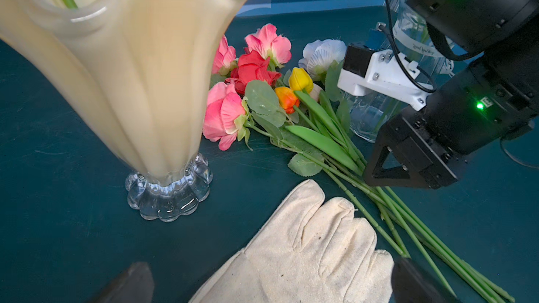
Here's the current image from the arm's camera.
Q: A robot must reject the incorrect claim about distance to the camera. Which does it reject: the white rose located at 322,53 is nearer or the cloth glove located at 307,274 is nearer?
A) the cloth glove is nearer
B) the white rose is nearer
A: B) the white rose is nearer
Q: If the picture loses rows of pixels from its top, does the orange tulip located at 288,99 outlast the white rose located at 322,53?
A) no
B) yes
A: B) yes
